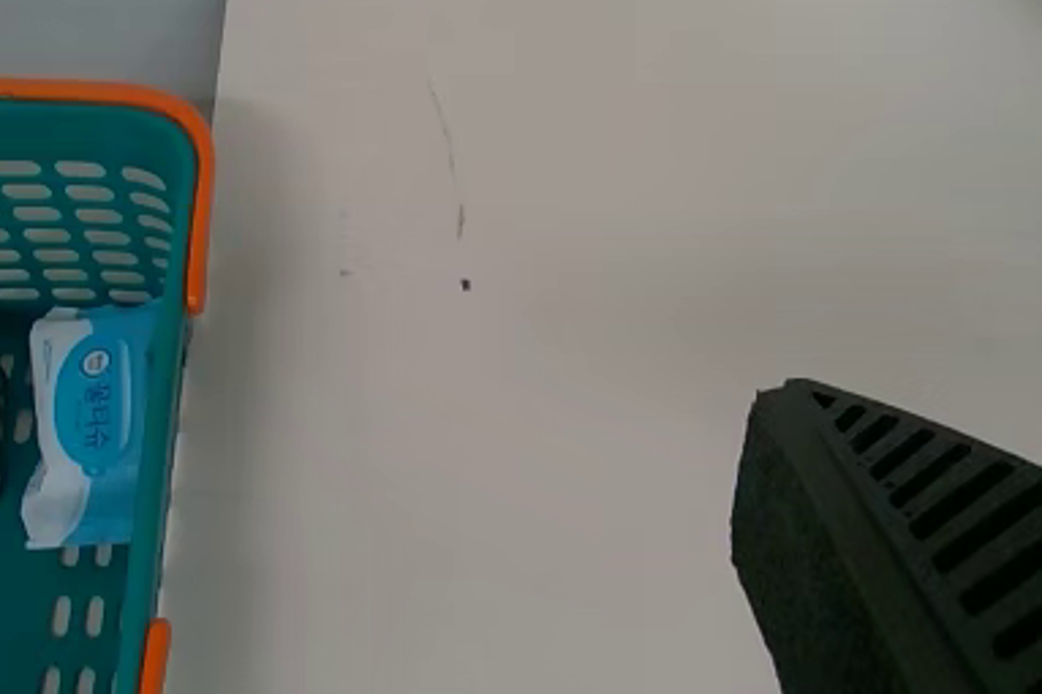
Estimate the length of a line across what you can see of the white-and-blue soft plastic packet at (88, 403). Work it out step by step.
Actual span ≈ 12.8 cm
Endpoints: (82, 542), (93, 311)
Span in the image = √((93 - 82)² + (542 - 311)²) = 231 px
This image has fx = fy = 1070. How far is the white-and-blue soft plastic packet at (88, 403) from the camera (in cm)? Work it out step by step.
Distance = focal length × actual span / span in the image = 1070 × 12.8 / 231 = 59.3 cm
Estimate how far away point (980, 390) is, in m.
0.478
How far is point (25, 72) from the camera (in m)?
0.693
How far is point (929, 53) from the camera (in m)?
0.568
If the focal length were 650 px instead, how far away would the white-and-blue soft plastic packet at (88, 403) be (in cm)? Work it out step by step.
Distance = focal length × actual span / span in the image = 650 × 12.8 / 231 = 36.0 cm
